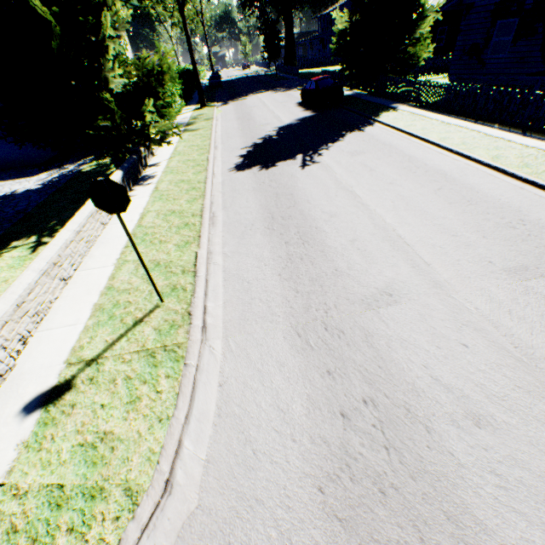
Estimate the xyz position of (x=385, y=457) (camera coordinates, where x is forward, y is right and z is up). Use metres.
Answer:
(2.93, 1.21, -1.99)

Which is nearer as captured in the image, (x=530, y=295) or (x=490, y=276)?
(x=530, y=295)

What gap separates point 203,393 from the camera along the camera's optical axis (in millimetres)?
3717

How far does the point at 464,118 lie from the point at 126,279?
52.1 feet

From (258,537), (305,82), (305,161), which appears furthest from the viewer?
(305,82)

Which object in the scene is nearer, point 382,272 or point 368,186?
point 382,272

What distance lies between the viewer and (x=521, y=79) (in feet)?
48.5

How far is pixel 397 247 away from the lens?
5816mm

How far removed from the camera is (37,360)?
172 inches

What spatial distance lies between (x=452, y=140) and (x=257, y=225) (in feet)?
29.2

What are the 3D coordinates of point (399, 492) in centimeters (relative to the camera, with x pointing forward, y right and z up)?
(269, 126, -217)

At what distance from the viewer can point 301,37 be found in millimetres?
76562

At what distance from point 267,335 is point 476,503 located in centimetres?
295

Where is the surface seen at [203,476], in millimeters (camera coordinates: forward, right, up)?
(2971, -757, -2223)

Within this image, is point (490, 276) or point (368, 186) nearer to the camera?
point (490, 276)

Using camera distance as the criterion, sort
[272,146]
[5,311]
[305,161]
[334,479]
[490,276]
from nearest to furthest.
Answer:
[334,479]
[5,311]
[490,276]
[305,161]
[272,146]

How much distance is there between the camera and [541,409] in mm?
3131

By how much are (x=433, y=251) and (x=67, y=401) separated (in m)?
6.74

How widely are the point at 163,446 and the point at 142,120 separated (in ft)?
35.2

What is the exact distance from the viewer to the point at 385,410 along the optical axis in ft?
10.8

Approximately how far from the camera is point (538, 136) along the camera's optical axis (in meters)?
9.89

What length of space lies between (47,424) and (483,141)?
14.3 m

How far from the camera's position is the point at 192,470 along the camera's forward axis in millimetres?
3025
